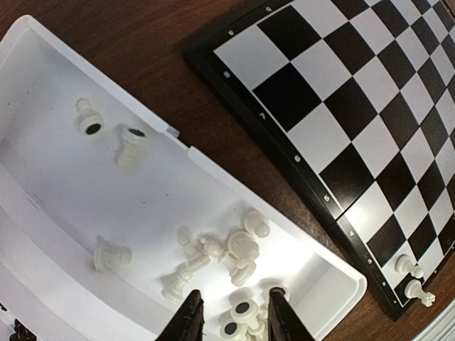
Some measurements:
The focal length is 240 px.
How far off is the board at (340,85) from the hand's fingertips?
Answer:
About 13.7 centimeters from the board at (340,85).
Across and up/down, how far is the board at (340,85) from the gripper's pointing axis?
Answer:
To center the board at (340,85) on the tool axis, the gripper moves 6.6 centimeters right and 8.4 centimeters up.
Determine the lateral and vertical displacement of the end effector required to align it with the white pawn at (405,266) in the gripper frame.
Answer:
The in-plane displacement from the gripper axis to the white pawn at (405,266) amounts to 13.2 centimeters right and 3.7 centimeters down.
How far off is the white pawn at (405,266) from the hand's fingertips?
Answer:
About 14.4 centimeters from the white pawn at (405,266).
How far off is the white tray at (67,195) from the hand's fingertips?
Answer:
About 12.8 centimeters from the white tray at (67,195).
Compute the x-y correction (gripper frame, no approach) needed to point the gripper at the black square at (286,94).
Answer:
It's 2.9 centimeters right and 7.7 centimeters up in the gripper's frame.
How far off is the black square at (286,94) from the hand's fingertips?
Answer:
About 11.3 centimeters from the black square at (286,94).
